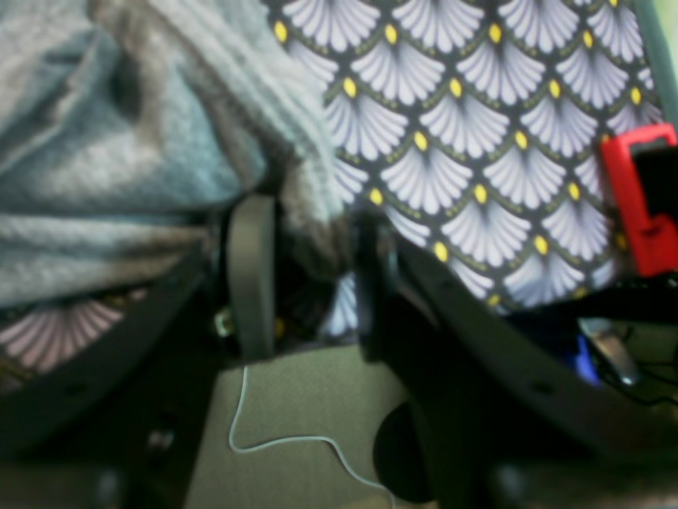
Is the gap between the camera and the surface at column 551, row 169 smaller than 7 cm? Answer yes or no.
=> no
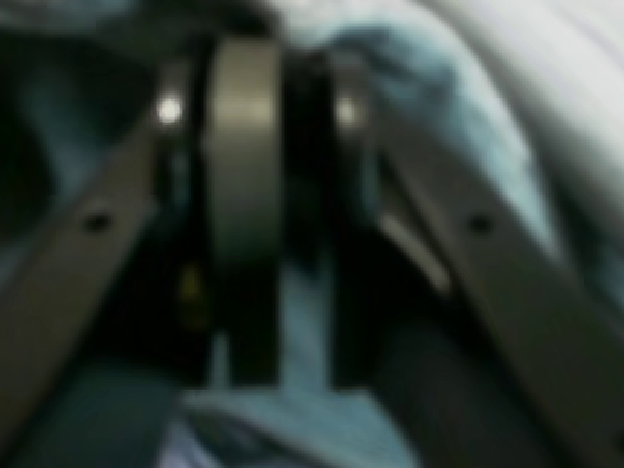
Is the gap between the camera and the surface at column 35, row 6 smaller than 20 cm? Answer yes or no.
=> yes
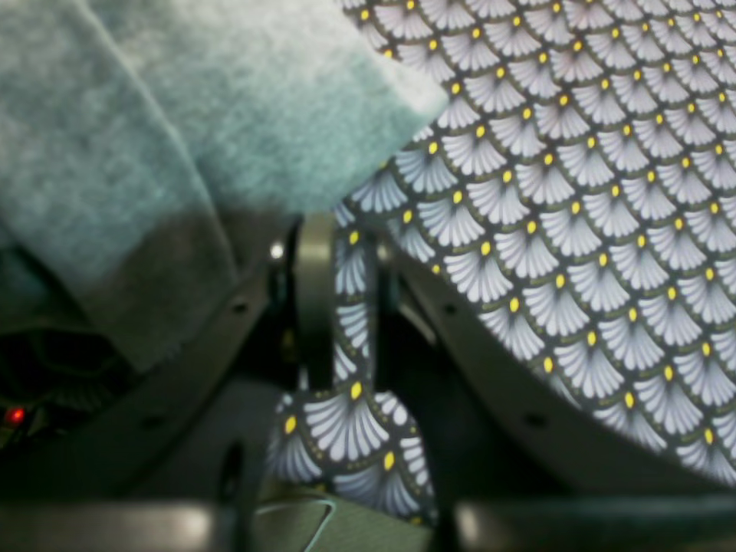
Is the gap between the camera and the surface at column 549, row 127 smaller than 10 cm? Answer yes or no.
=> no
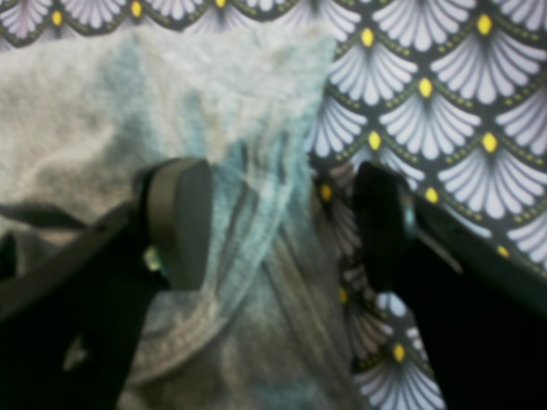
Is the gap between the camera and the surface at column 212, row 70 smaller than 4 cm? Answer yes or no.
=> no
